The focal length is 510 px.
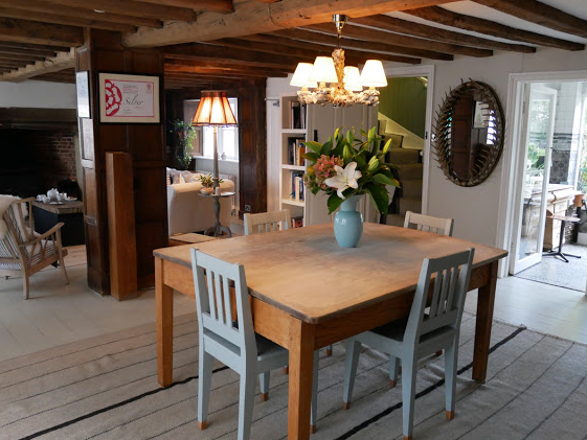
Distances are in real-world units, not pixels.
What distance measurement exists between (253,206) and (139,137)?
3.46 meters

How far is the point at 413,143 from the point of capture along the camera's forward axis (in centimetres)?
759

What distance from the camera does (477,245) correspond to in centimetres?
298

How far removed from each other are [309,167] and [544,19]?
1.60 meters

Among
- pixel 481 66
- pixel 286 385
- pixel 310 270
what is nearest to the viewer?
pixel 310 270

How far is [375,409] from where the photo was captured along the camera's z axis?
8.73 ft

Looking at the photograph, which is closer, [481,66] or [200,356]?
[200,356]

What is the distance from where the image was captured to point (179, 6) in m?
2.98

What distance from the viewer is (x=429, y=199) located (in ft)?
17.2

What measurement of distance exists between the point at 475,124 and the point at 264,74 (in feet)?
9.61

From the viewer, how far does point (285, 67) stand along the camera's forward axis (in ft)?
18.8

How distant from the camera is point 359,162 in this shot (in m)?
2.66

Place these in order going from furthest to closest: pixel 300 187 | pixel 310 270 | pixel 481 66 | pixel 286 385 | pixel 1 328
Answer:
pixel 300 187 > pixel 481 66 > pixel 1 328 > pixel 286 385 > pixel 310 270

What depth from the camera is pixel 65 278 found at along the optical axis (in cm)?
469

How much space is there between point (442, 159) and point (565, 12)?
7.02ft

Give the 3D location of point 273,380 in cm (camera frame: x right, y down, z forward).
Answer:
(-11, 93, 293)

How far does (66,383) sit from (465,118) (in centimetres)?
401

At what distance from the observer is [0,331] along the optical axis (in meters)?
3.63

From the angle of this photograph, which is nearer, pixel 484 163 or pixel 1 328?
pixel 1 328

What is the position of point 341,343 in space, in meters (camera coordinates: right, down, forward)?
(0.32, 0.83, 3.41)

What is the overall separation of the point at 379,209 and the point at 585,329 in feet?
7.12

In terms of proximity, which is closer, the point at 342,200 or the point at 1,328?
the point at 342,200

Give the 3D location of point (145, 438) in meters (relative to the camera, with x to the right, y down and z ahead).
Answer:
(-0.69, 1.03, 2.40)
